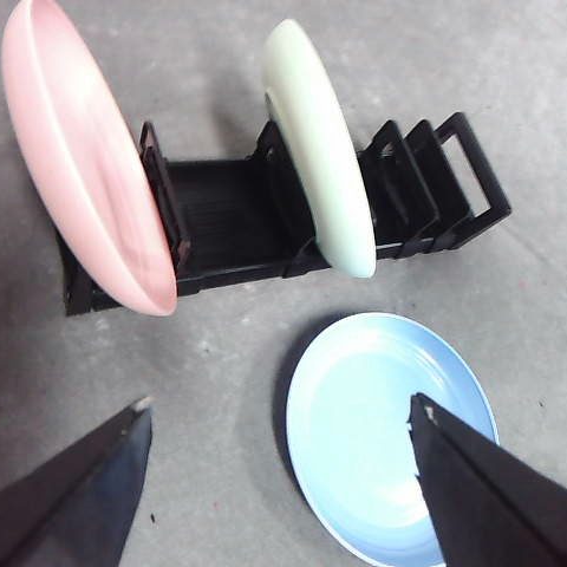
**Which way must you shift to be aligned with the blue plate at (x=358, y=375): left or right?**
Right

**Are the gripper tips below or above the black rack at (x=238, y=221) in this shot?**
Below

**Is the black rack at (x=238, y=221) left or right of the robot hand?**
Left

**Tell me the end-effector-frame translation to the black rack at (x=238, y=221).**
Left: 40 mm, down: 43 mm and forward: 360 mm

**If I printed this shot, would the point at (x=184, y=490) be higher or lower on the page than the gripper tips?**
Lower

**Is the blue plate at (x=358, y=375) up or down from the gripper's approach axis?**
Down

